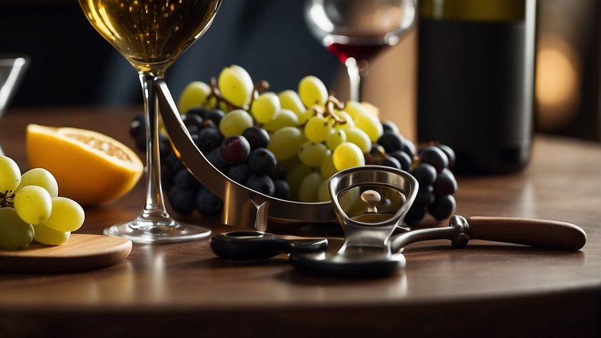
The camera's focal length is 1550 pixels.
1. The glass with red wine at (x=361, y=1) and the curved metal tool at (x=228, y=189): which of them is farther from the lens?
The glass with red wine lies farther out.
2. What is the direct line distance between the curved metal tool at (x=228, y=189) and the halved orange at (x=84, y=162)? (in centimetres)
About 11.2 cm apart.
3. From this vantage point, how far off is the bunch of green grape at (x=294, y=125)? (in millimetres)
Close to 996 mm.
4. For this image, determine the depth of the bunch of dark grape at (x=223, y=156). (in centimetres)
Approximately 95.8 cm.
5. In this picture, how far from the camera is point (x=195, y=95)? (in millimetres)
Its depth is about 1062 mm.
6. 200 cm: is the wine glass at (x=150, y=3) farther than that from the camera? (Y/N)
N
